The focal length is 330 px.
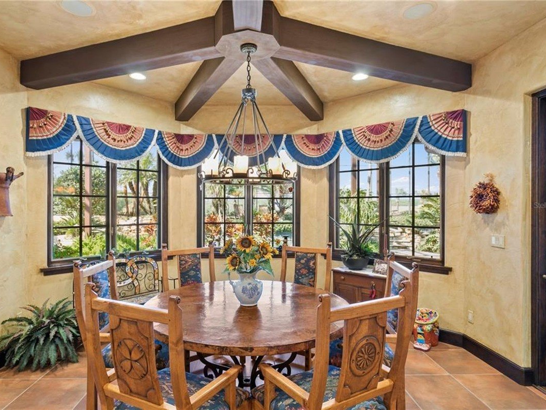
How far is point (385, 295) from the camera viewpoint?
2.45 meters

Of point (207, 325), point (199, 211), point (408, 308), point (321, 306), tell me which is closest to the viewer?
point (321, 306)

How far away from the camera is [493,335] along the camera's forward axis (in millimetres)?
2963

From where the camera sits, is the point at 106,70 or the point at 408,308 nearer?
the point at 408,308

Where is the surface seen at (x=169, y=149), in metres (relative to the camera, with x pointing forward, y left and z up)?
(4.13, 1.33, 0.71)

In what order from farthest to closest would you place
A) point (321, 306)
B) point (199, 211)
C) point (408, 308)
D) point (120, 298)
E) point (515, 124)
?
point (199, 211) > point (120, 298) > point (515, 124) > point (408, 308) > point (321, 306)

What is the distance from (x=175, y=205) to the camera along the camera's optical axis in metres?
4.35

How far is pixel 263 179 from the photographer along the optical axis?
2.11m

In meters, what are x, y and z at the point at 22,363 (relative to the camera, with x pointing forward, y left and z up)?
(2.67, 2.11, -1.33)

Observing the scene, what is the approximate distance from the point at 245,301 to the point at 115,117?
111 inches

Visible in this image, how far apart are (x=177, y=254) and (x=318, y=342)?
6.64ft

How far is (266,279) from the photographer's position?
474cm

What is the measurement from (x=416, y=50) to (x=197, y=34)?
1886 millimetres

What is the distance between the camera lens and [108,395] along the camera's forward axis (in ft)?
4.76

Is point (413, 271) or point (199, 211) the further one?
point (199, 211)

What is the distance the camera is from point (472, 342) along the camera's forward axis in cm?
320

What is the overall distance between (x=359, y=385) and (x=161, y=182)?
3.59m

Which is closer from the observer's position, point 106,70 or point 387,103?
point 106,70

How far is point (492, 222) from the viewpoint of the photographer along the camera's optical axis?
9.84 feet

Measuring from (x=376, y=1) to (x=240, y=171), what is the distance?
144 centimetres

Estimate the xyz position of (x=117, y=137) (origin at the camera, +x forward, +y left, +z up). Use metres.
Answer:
(3.66, 1.77, 0.76)

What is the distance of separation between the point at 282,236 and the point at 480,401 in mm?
2781

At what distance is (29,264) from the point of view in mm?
3152
